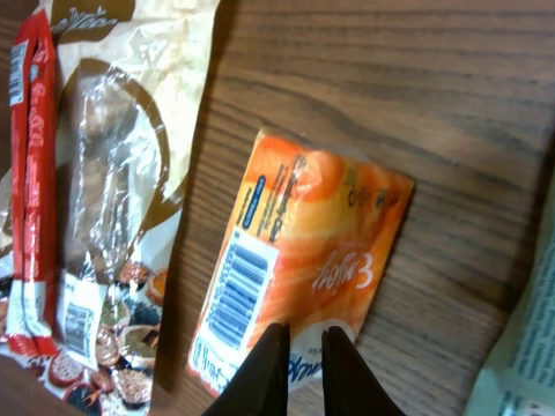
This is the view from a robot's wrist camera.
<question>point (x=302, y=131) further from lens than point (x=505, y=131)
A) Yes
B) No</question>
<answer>A) Yes</answer>
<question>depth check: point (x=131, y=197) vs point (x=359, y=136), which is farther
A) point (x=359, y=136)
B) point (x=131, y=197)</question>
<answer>B) point (x=131, y=197)</answer>
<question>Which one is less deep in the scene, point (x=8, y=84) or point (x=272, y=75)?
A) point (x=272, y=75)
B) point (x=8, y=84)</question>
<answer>A) point (x=272, y=75)</answer>
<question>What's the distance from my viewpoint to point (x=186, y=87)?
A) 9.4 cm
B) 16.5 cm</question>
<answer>B) 16.5 cm</answer>
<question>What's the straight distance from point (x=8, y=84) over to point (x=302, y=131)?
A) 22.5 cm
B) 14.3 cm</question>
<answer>A) 22.5 cm</answer>
